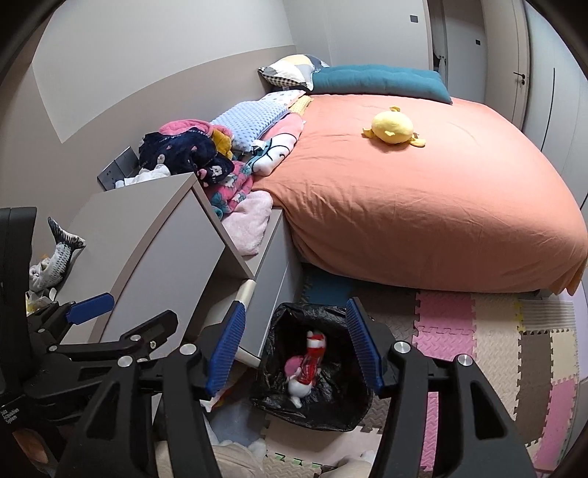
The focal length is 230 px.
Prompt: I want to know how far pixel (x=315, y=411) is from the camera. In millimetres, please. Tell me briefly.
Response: Relative to the camera, pixel (x=315, y=411) sits at a depth of 548 millimetres.

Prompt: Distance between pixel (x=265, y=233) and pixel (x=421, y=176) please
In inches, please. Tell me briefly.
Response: The distance from pixel (x=265, y=233) to pixel (x=421, y=176) is 21.7 inches.

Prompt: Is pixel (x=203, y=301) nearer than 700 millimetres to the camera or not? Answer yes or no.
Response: Yes

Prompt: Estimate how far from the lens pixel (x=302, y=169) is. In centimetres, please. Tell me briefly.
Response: The camera is separated from pixel (x=302, y=169) by 75.5 centimetres.

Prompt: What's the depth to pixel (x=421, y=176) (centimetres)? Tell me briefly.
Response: From the viewpoint of this photo, pixel (x=421, y=176) is 65.0 centimetres away.

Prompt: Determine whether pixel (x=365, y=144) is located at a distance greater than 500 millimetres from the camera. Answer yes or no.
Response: Yes

